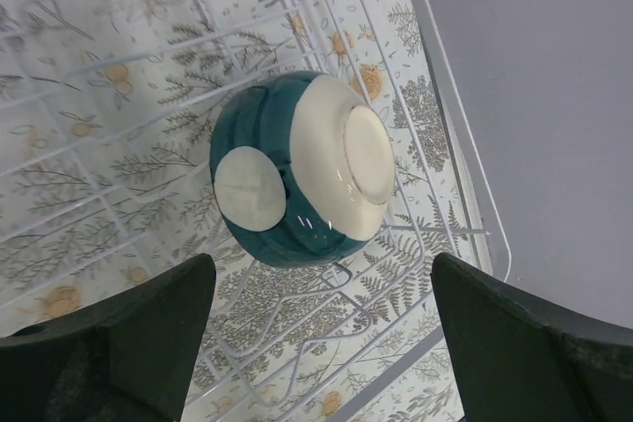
**left or right for the dish rack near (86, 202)**
My answer: left.

**left or right for the bowl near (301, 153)**
My answer: left.

**The bowl: how far in front of the fingers, along the direction the hand points? No need to be exact.**
It's 52 mm.

**Ignoring left-right and up-down, how far ahead of the fingers along the gripper's axis is the dish rack? No need to be exact.**
About 72 mm along the axis.

